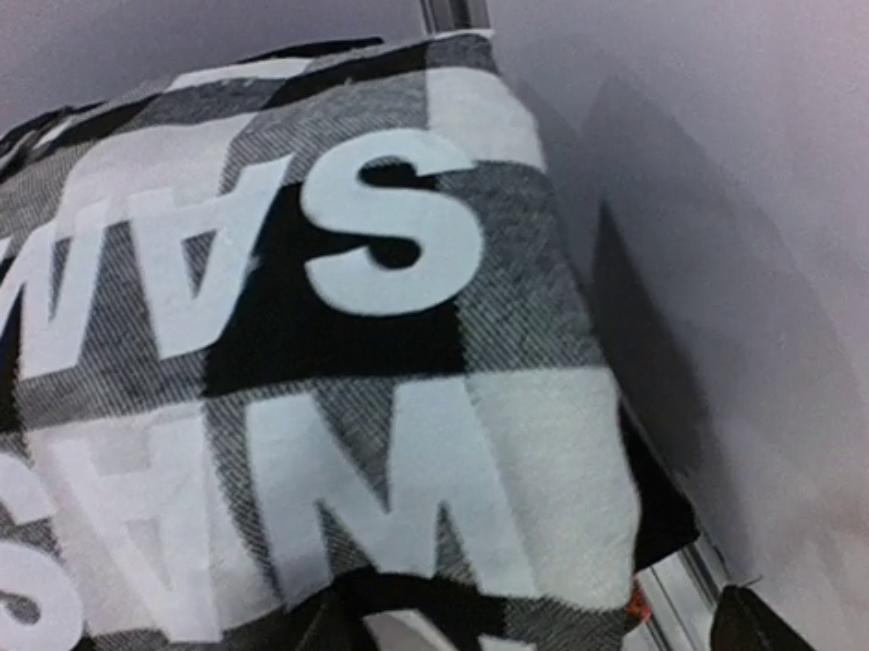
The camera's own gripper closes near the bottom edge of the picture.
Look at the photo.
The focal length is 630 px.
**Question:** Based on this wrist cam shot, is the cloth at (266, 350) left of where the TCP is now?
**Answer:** Yes

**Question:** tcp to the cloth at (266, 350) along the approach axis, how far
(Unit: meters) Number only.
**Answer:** 0.010

